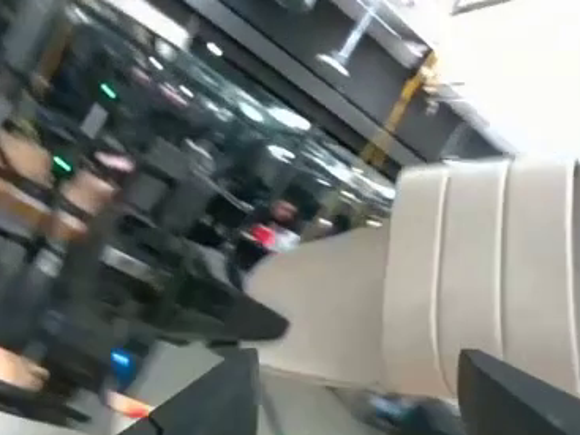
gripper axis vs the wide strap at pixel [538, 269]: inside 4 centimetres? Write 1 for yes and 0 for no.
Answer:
0
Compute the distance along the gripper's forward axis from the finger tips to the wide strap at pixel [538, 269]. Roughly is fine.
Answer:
Something like 11 centimetres.
